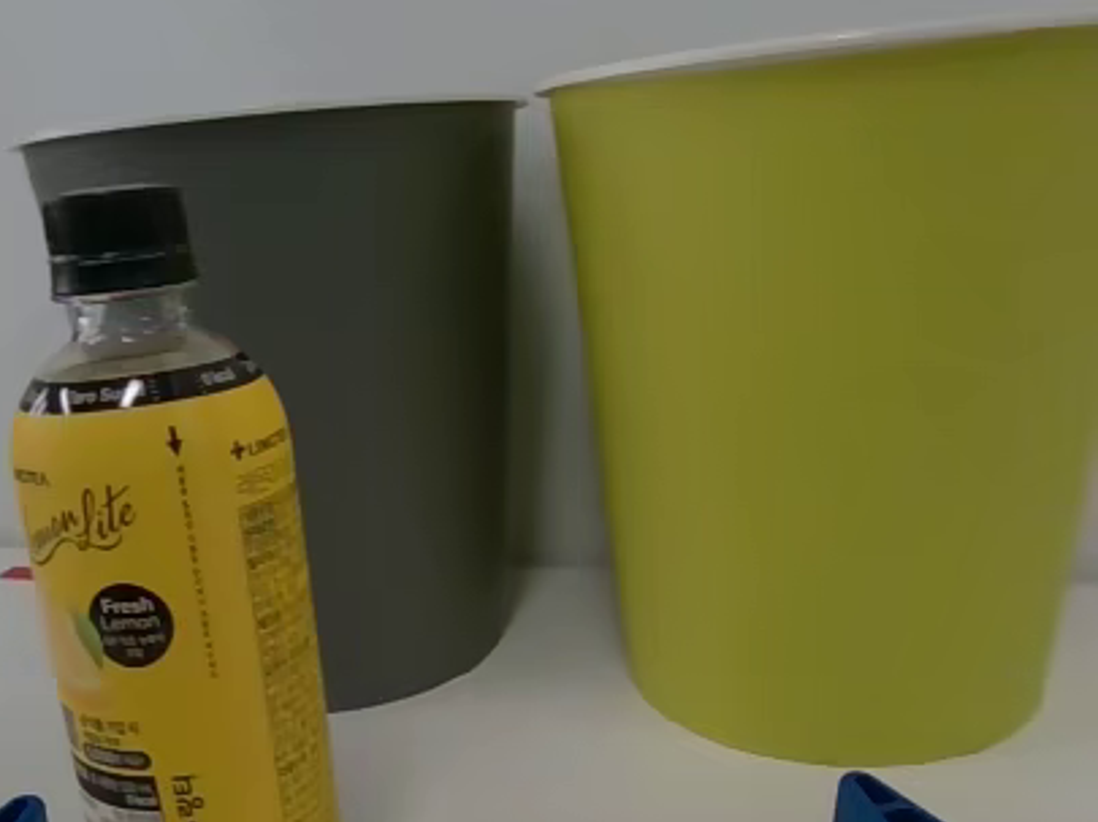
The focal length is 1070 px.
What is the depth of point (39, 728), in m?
0.436
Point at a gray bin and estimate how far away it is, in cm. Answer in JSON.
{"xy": [378, 278], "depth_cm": 37.1}
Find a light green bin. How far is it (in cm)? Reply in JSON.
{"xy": [847, 375], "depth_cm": 31.0}
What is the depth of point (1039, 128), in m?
0.278
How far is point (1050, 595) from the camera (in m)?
0.357
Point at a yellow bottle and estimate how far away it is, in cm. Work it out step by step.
Position in the image: (161, 500)
Endpoints: (46, 635), (308, 588)
Size in the image = sqrt((308 - 46)^2 + (635 - 588)^2) = 266 px
Real size ≈ 6.0 cm
Distance from the camera = focal length * real size / size in the image = 1070 * 6.0 / 266 = 24.1 cm
